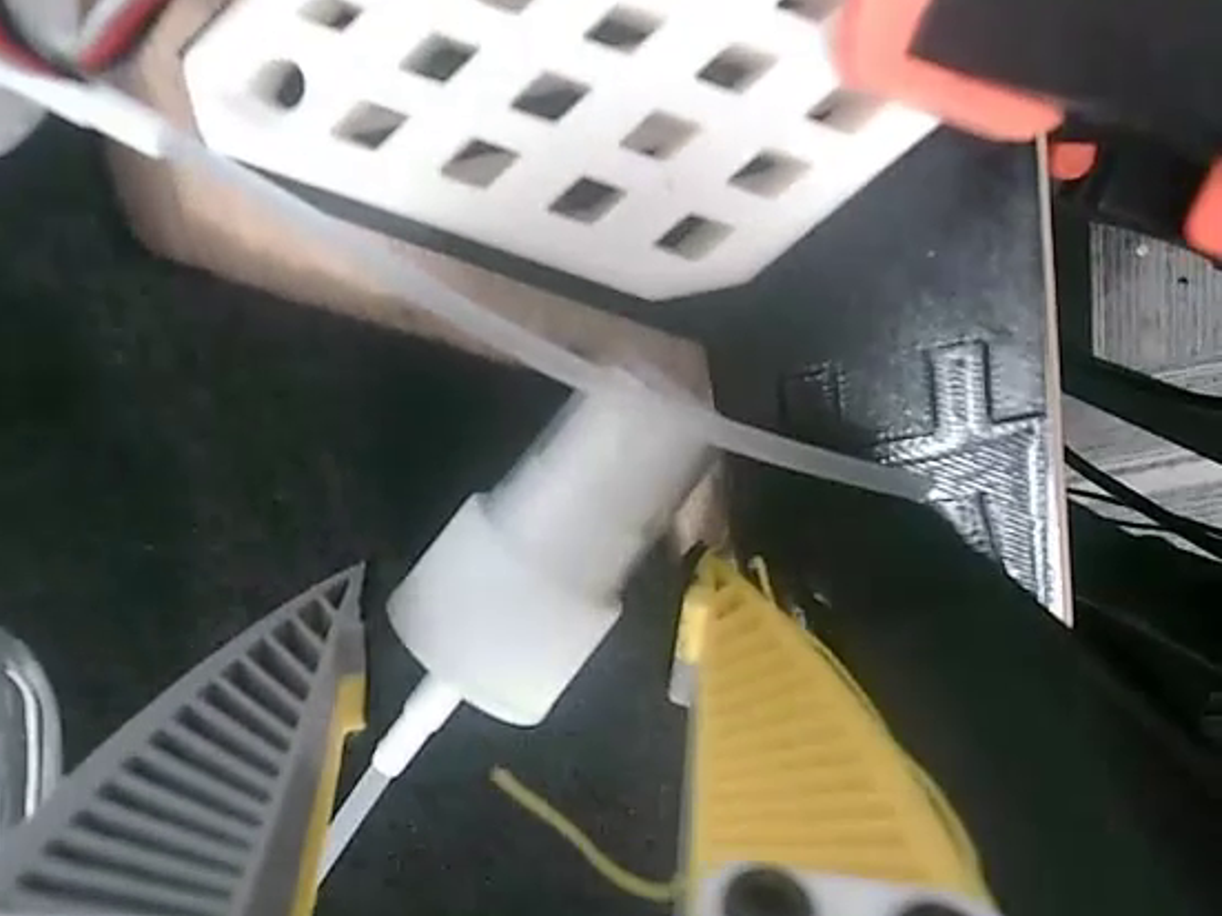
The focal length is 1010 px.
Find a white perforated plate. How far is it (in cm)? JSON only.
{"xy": [624, 114], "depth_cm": 10.2}
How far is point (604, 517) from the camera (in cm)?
11.5
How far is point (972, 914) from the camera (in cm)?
7.5
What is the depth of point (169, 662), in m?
0.14
